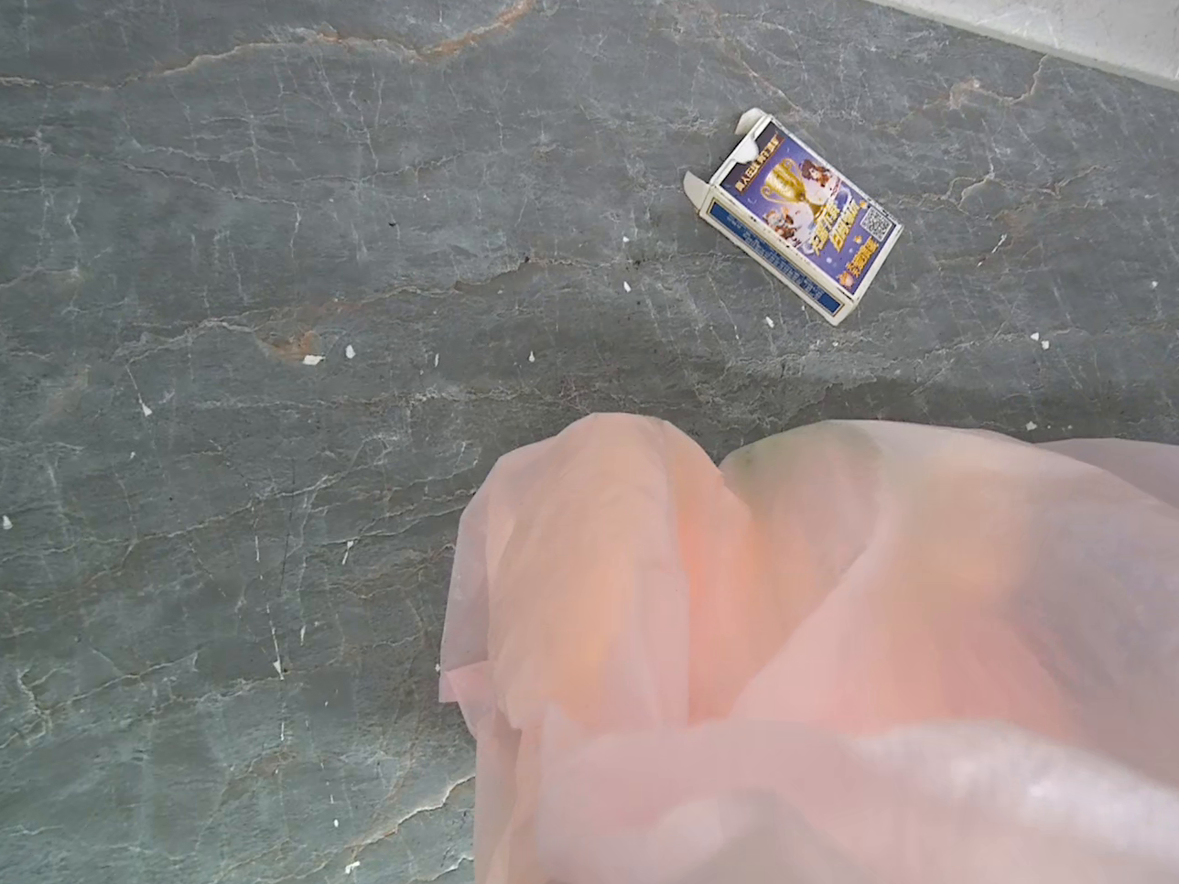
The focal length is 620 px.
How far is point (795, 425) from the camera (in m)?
0.29
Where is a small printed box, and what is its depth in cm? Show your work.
Position in the image: (777, 199)
Edges: (727, 159), (872, 278)
Span in pixels = sqrt((872 - 727)^2 + (278 - 159)^2) = 188 px
Actual span: about 8.9 cm
Depth = focal length * actual span / span in pixels = 620 * 8.9 / 188 = 29.4 cm
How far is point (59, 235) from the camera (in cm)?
23.7
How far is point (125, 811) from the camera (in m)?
0.20
